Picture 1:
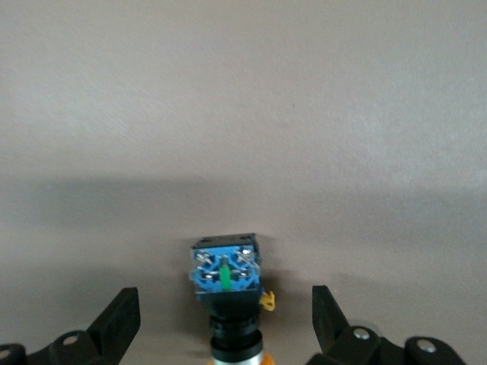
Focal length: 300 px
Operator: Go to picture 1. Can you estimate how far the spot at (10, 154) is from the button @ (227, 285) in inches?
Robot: about 6.3 inches
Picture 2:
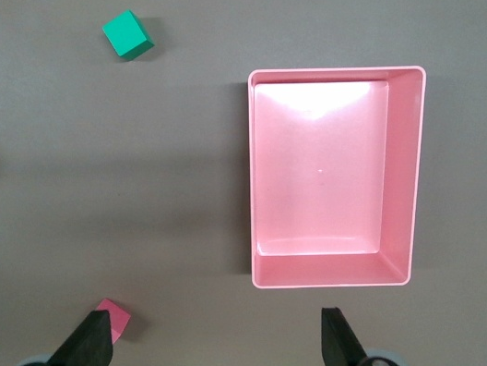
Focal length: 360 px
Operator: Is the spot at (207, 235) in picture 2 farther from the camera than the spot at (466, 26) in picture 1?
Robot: yes
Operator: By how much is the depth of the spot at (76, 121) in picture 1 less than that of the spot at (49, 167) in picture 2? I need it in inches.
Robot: 17.0 inches
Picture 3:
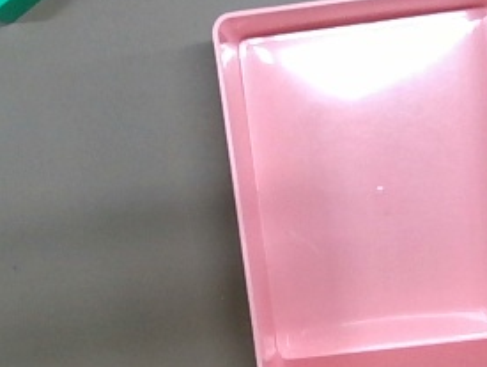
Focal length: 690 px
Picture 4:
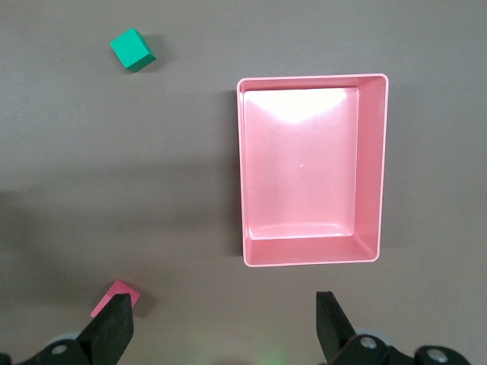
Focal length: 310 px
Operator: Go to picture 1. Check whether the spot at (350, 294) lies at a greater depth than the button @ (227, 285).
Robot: yes
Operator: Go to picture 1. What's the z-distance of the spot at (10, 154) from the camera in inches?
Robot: about 7.3 inches
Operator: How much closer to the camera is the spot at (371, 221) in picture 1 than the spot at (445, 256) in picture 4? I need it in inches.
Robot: 19.3 inches
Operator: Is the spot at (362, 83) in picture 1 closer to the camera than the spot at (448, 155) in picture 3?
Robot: yes
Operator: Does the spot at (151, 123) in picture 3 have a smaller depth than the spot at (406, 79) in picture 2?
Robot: no
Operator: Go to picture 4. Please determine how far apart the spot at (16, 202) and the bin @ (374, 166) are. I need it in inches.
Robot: about 27.7 inches
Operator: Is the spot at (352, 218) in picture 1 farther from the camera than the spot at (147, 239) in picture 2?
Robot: no
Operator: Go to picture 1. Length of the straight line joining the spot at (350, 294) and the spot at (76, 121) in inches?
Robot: about 7.8 inches
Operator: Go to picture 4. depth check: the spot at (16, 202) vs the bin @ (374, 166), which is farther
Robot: the spot at (16, 202)
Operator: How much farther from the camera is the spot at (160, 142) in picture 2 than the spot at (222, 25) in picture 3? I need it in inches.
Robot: 3.4 inches
